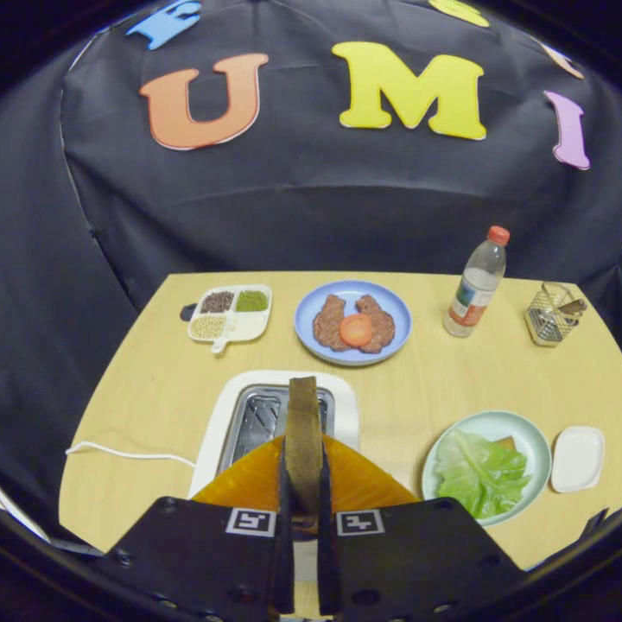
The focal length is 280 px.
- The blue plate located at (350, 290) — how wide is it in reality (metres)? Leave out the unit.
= 0.205
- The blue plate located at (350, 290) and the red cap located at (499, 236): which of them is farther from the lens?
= blue plate
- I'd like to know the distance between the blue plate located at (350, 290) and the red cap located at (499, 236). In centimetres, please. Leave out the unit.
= 30.9
